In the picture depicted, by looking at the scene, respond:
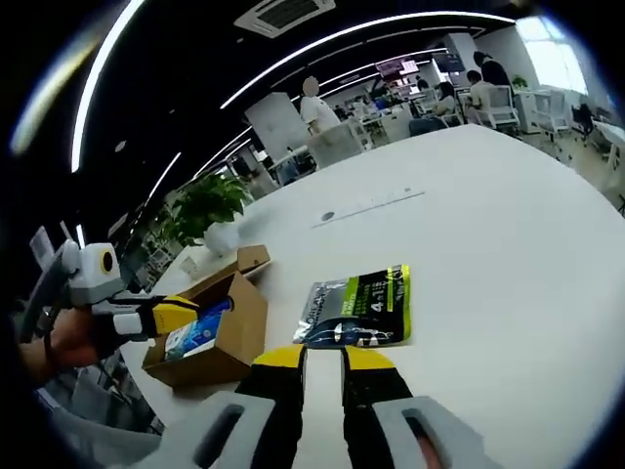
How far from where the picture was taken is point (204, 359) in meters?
0.220

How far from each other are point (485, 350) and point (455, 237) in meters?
0.180

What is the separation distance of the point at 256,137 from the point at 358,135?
15.581 feet

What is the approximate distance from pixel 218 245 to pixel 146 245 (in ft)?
18.062

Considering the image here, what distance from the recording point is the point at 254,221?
0.892 m

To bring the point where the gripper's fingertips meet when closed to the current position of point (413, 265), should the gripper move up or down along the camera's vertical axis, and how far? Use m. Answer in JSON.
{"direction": "up", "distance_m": 0.035}

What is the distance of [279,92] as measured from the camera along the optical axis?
4.471 meters

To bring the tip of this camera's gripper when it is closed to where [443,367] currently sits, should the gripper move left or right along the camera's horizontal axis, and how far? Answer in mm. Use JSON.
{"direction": "right", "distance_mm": 106}

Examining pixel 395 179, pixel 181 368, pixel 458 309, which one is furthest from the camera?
pixel 395 179

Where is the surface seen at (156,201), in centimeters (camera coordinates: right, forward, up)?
(-487.4, 447.9, 145.3)

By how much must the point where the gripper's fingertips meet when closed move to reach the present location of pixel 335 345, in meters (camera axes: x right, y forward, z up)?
(0.004, 0.109, -0.061)

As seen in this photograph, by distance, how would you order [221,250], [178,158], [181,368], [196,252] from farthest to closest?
[178,158] > [196,252] > [221,250] > [181,368]

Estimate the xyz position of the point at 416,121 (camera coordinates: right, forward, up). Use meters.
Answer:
(1.283, 2.219, 1.781)

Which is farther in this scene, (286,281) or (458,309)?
(286,281)

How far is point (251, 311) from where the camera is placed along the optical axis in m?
0.309

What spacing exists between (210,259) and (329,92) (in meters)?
6.474

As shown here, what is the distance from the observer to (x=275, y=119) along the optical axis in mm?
4754

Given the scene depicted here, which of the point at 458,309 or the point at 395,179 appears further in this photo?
the point at 395,179

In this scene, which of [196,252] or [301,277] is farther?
[196,252]

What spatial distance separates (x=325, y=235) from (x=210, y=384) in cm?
39.0

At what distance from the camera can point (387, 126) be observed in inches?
98.35

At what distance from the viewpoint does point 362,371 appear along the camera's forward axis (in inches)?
3.03

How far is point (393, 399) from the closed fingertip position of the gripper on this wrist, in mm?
72

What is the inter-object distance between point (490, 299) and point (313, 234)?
40.3cm

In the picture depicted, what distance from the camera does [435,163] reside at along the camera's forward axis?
49.1cm

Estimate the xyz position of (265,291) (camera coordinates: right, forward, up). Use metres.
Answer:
(-0.120, 0.412, -0.084)

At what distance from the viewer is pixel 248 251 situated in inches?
14.97
